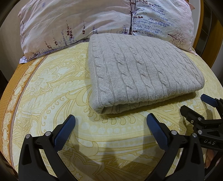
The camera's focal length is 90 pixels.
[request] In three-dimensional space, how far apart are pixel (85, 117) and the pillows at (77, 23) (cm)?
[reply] about 30 cm
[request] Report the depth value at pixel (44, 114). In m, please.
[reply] about 0.11 m
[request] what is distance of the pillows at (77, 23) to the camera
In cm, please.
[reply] about 22 cm
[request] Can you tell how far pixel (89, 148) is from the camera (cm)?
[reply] about 9 cm
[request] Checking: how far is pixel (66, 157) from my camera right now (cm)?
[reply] about 7 cm
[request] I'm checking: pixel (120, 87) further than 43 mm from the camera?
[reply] yes
